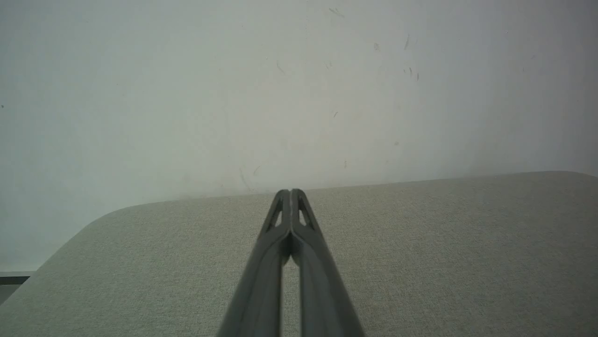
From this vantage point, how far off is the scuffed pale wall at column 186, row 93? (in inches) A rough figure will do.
It's 19in away.
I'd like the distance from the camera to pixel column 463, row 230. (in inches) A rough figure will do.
I'd say 12in.
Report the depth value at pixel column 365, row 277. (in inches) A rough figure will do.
Its depth is about 10in.
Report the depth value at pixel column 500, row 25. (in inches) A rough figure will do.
Close to 18in.
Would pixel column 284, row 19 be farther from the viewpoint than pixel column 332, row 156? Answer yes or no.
No.
